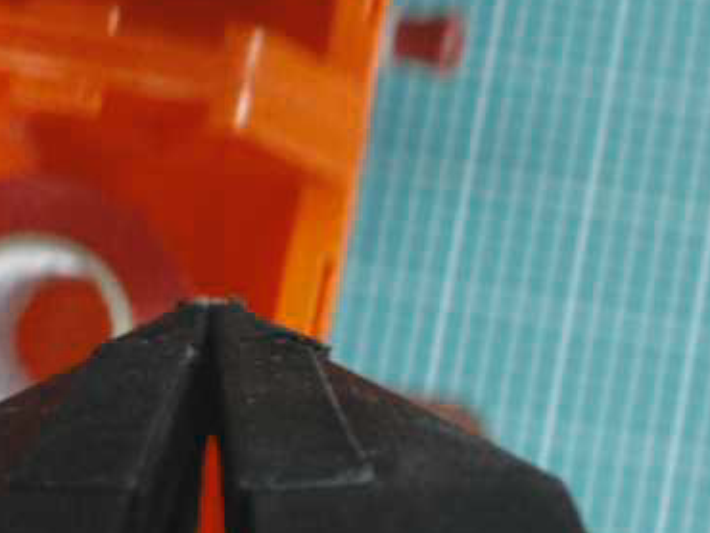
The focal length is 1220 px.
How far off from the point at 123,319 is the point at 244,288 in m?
0.057

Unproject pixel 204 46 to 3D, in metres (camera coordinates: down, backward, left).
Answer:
(-0.039, -0.216, 0.027)

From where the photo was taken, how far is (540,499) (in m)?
0.067

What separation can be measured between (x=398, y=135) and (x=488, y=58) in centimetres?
4.9

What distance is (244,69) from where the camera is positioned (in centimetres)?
21.6

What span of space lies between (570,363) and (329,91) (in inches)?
4.58

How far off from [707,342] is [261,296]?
299 mm

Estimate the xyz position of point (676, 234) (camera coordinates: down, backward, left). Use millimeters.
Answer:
(-13, -510, -130)

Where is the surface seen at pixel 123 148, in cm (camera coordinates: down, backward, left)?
(-2.5, -25.7, 4.9)

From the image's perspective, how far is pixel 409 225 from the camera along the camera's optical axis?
0.514 m

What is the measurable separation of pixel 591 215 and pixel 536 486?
45.2 centimetres

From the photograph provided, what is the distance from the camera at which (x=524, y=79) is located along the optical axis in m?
0.516

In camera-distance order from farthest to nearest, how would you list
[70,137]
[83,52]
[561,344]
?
1. [561,344]
2. [70,137]
3. [83,52]

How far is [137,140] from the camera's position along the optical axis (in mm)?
247

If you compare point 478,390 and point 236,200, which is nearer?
point 478,390

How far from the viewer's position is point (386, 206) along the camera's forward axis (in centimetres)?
51.5

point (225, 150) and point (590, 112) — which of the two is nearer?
point (225, 150)

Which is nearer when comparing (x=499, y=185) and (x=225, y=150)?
(x=225, y=150)

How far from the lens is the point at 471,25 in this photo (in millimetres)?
518

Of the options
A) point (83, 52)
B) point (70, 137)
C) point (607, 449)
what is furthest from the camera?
point (70, 137)

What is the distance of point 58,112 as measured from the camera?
22.3 cm

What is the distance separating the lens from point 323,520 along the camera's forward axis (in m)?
0.064

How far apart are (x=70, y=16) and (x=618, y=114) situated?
0.339m
